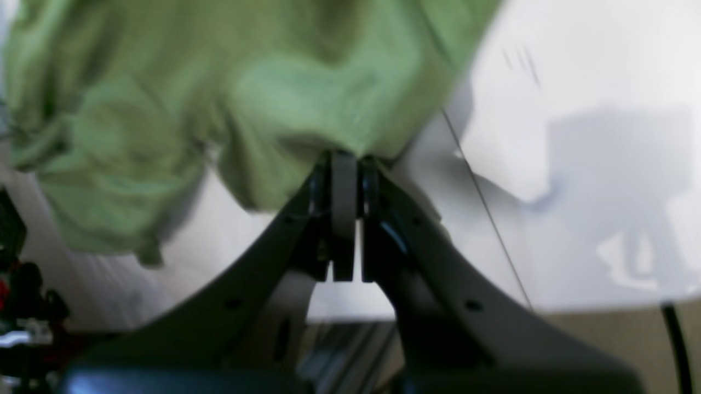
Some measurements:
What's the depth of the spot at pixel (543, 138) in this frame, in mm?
120 mm
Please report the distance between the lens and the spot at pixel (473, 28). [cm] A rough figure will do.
11 cm
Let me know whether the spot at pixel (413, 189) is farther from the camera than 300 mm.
no
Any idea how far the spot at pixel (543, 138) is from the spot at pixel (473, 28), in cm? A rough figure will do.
5 cm
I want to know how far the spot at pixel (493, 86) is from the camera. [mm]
121 mm
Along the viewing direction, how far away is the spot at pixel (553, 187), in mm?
126 mm
